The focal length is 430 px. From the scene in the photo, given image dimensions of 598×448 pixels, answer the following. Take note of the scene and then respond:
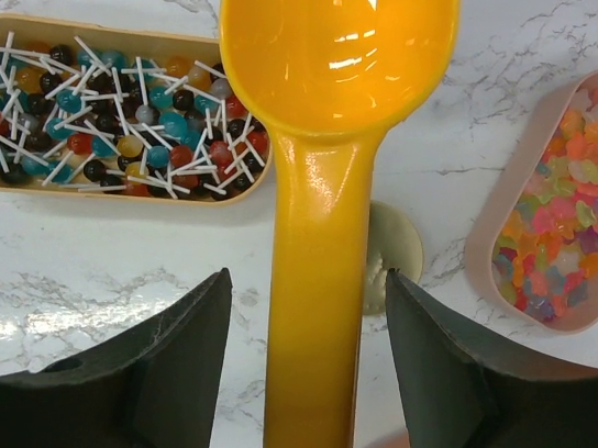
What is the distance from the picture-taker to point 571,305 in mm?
313

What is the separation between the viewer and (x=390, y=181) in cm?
32.0

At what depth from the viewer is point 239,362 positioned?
1.005ft

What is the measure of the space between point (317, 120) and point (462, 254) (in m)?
0.26

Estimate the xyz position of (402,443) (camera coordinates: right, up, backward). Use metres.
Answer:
(0.075, -0.159, -0.305)

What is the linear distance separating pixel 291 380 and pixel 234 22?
89 mm

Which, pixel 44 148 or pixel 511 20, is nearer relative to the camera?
pixel 44 148

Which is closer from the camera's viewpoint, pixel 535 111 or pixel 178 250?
pixel 178 250

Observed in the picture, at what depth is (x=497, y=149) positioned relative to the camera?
1.082 feet

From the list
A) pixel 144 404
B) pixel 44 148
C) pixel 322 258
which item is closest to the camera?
pixel 144 404

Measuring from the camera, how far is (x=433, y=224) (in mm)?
323

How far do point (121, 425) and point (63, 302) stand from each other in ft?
0.87

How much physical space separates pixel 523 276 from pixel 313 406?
26.2 cm

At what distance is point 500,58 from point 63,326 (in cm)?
37.7

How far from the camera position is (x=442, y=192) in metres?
0.32

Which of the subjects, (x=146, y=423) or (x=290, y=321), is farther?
(x=290, y=321)

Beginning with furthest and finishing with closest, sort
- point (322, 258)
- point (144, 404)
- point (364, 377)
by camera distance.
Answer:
point (364, 377), point (322, 258), point (144, 404)

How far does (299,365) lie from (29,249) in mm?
263

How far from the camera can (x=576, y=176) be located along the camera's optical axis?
1.033 ft

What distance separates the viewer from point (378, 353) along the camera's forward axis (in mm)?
318

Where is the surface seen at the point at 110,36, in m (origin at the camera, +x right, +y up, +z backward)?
(-0.115, 0.115, -0.266)

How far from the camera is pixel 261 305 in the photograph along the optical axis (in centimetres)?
30.8

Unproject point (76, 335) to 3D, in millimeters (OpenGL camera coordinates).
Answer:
(-151, -76, -294)
